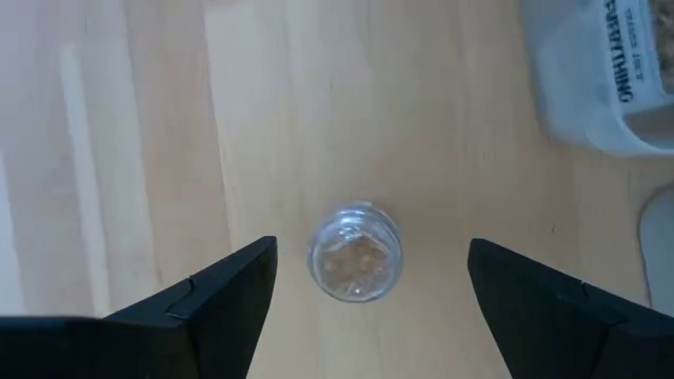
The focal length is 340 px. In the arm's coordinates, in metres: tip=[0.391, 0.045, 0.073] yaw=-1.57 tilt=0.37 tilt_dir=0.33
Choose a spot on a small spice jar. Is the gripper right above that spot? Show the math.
Small spice jar: pixel (354, 258)
Spot straight below the gripper: (374, 242)
Gap right in the image ≈ -0.008 m
Gap up in the image ≈ -0.006 m
Image right, in the arm's axes = (cos(yaw), sin(yaw)) = (cos(-1.57), sin(-1.57)) = (0.001, -1.000)
Image up, in the arm's axes = (-sin(yaw), cos(yaw)) = (1.000, 0.001)
Move = gap right × image right + gap up × image up = -0.008 × (0.001, -1.000) + (-0.006) × (1.000, 0.001) = (-0.006, 0.008) m
Target = tip + move = (0.391, 0.045) + (-0.006, 0.008) = (0.385, 0.053) m
Distance to move = √((-0.006)² + 0.008²) = 0.010 m
Lined up (within 0.02 m)? 0.010 < 0.02, so yes
